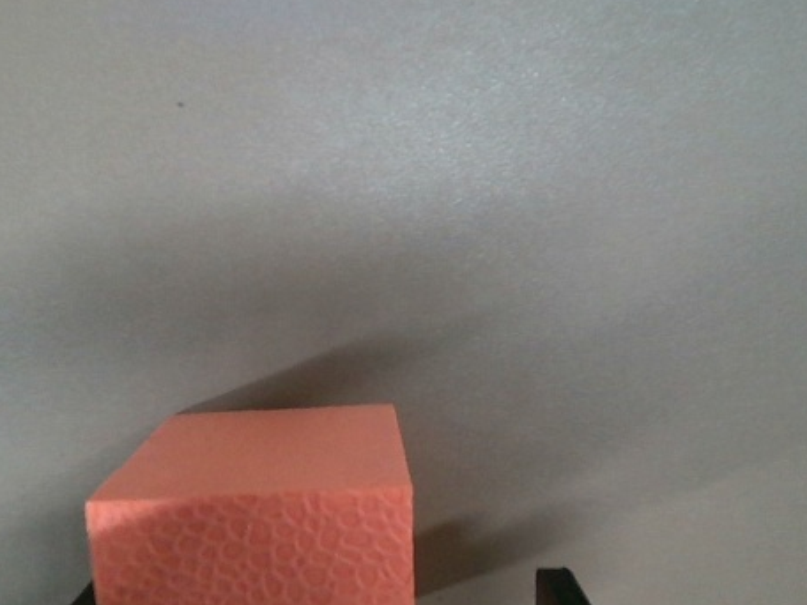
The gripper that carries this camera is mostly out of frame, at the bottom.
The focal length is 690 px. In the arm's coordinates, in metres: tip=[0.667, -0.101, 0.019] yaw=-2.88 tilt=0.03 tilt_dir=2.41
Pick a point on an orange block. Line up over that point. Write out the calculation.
Orange block: pixel (262, 586)
Spot straight below the gripper: (335, 579)
Error right in the picture ≈ -0.012 m
Error up in the picture ≈ 0.019 m
Picture right, in the arm's axes = (cos(yaw), sin(yaw)) = (cos(-2.88), sin(-2.88)) = (-0.966, -0.259)
Picture up, in the arm's axes = (-sin(yaw), cos(yaw)) = (0.259, -0.966)
Move = error right * picture right + error up * picture up = -0.012 * (-0.966, -0.259) + 0.019 * (0.259, -0.966) = (0.017, -0.015) m
Goal = tip + move = (0.667, -0.101) + (0.017, -0.015) = (0.684, -0.116) m
Length of the move = sqrt(0.017^2 + (-0.015)^2) = 0.023 m
Already lined up (within 0.02 m)? 0.023 >= 0.02, so no
